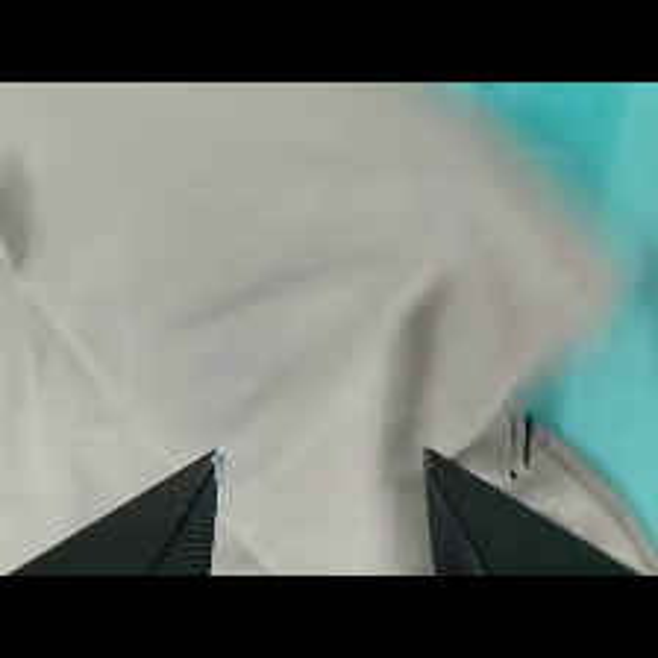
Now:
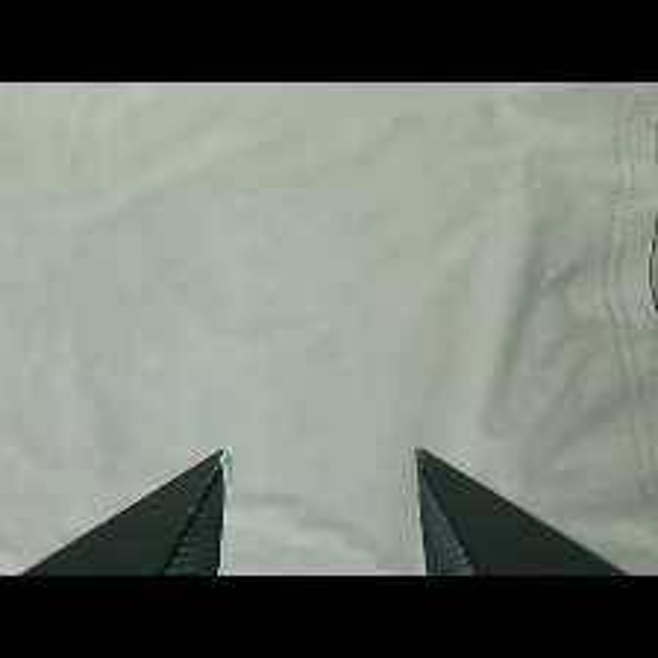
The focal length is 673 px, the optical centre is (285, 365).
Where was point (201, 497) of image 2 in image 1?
on the gripper
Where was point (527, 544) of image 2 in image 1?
on the gripper
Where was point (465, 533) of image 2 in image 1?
on the gripper
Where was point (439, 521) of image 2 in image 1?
on the gripper
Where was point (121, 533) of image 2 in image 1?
on the gripper
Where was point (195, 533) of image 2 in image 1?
on the gripper
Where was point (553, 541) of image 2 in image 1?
on the gripper
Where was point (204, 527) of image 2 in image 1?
on the gripper
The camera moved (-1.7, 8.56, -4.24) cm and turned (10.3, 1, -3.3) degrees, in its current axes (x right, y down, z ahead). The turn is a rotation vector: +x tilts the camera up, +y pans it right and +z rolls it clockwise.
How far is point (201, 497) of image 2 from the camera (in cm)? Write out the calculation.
Match in image 1: it moves with the camera, so can't triangulate
Depth ~ 13.8 cm
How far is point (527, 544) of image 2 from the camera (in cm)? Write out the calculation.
Match in image 1: it moves with the camera, so can't triangulate
Depth ~ 11.7 cm
